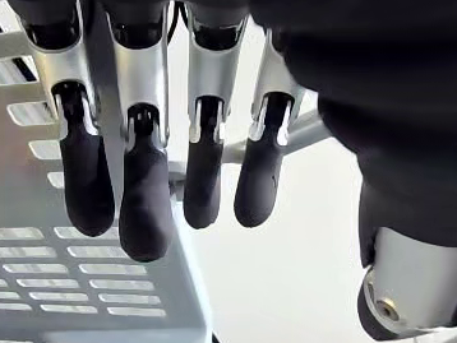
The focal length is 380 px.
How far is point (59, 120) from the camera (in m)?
0.13
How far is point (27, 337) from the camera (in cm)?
26.7
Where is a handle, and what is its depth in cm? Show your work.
Location: (88, 190)
Endpoints: (70, 82), (95, 236)
Span in pixels = √((95 − 70)² + (236 − 82)²) = 156 px
True span ≈ 5.4 cm
Depth = focal length × true span / span in pixels = 380 × 5.4 / 156 = 13.2 cm
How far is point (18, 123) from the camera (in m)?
0.17
